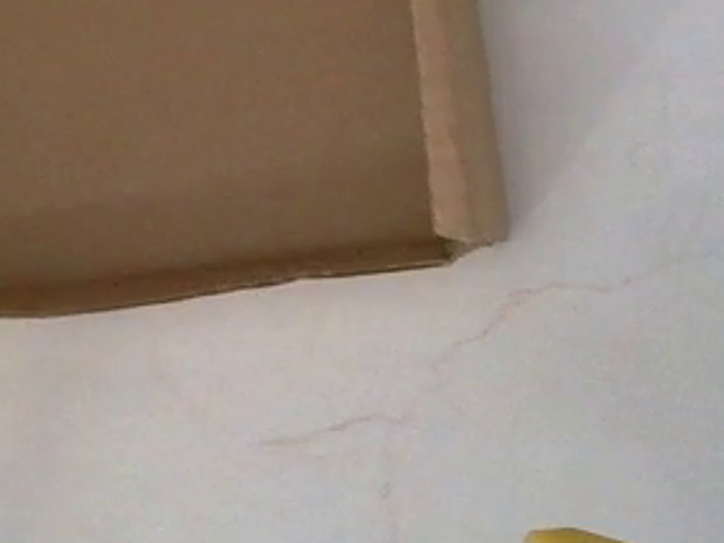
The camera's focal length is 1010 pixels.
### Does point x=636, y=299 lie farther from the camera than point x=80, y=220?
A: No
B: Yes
A

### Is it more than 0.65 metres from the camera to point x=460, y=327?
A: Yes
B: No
B

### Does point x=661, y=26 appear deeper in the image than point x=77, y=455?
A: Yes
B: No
B

